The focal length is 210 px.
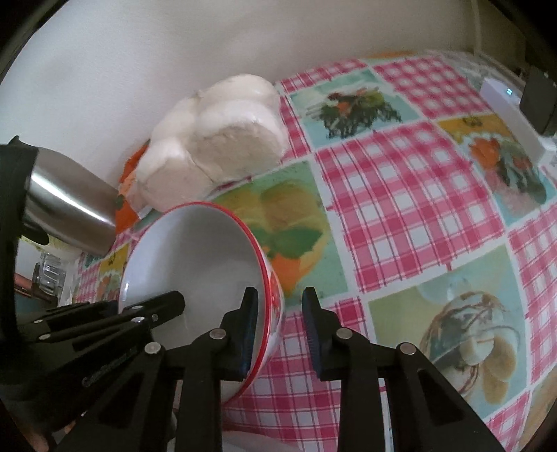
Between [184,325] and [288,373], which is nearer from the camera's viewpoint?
[288,373]

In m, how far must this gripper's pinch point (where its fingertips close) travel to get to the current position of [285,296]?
0.007

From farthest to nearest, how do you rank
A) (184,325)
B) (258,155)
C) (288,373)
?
(258,155)
(184,325)
(288,373)

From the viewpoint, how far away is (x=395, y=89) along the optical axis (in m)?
0.163

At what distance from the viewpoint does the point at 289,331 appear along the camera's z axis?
4.93 inches

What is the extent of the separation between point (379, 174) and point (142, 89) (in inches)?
14.36

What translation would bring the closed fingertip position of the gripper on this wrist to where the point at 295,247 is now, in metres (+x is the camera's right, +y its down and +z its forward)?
(0.011, -0.031, 0.014)

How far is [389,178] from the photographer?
13.3 cm

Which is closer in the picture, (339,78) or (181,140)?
(181,140)

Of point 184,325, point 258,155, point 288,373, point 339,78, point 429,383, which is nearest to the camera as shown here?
point 429,383

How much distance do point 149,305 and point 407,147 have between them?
8.39 inches

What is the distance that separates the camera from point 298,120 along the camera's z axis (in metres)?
0.196

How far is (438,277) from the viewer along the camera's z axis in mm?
99

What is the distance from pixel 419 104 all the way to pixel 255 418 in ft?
0.993

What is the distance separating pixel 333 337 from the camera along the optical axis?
0.246 ft

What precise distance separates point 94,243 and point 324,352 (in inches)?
13.95

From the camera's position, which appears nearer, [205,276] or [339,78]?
[205,276]

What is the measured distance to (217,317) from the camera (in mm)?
138

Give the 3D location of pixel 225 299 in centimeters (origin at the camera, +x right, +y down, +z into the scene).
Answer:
(-3.5, 4.1, 13.9)

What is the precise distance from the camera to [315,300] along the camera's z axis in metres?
0.099

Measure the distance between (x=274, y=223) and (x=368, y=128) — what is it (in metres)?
0.119

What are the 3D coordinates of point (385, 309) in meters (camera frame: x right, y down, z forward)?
(0.062, 0.041, 0.108)

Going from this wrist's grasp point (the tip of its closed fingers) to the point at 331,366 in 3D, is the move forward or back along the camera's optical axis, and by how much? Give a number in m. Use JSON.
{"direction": "back", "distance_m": 0.066}

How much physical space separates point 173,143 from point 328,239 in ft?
0.458

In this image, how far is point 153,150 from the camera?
15.0 centimetres

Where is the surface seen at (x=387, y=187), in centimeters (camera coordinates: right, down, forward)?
(7.6, -3.6, 13.2)

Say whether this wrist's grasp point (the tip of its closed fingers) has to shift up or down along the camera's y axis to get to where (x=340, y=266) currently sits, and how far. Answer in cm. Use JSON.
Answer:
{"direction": "up", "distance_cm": 1.9}
